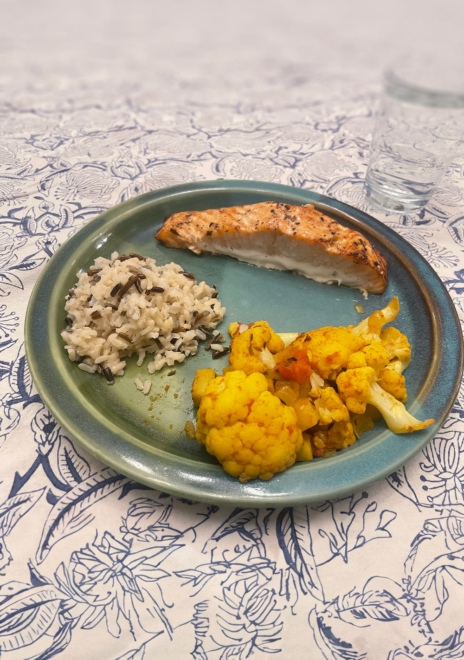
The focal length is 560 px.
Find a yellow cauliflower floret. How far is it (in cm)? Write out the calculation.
Location: (248, 427)
Opposite edges: (212, 381), (282, 469)
Size in the image = √((282 - 212)² + (469 - 381)²) = 112 px
Physical size ≈ 5.7 cm
Depth = focal length · physical size / size in the image = 560 · 5.7 / 112 = 28.5 cm
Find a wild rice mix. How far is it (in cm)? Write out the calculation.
Location: (138, 314)
Opposite edges: (67, 322), (223, 307)
Size in the image = √((223 - 67)² + (322 - 307)²) = 157 px
Physical size ≈ 9.8 cm
Depth = focal length · physical size / size in the image = 560 · 9.8 / 157 = 35.0 cm
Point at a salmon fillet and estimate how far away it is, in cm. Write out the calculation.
Location: (280, 243)
Opposite edges: (165, 219), (385, 262)
Size in the image = √((385 - 165)² + (262 - 219)²) = 224 px
Physical size ≈ 16.1 cm
Depth = focal length · physical size / size in the image = 560 · 16.1 / 224 = 40.2 cm
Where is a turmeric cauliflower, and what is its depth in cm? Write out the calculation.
Location: (302, 392)
Opposite edges: (197, 428), (409, 357)
Size in the image = √((409 - 197)² + (428 - 357)²) = 224 px
Physical size ≈ 12.1 cm
Depth = focal length · physical size / size in the image = 560 · 12.1 / 224 = 30.2 cm
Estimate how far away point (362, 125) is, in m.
0.550
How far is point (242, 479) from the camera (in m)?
0.284
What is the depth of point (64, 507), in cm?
29.1
